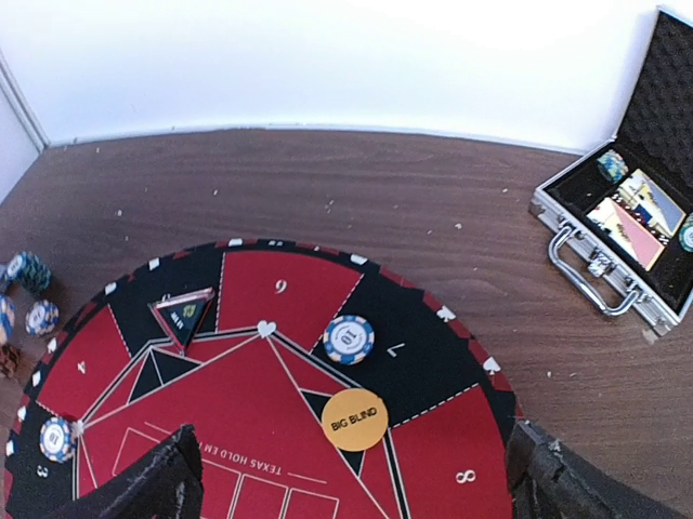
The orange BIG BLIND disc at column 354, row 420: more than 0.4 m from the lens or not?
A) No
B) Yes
A) No
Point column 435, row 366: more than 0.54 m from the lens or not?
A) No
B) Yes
A) No
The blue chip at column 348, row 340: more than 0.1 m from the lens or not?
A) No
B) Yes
B) Yes
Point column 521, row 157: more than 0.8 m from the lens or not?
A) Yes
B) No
B) No
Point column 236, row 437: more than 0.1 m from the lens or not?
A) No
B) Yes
B) Yes
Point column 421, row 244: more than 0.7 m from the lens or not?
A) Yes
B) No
B) No
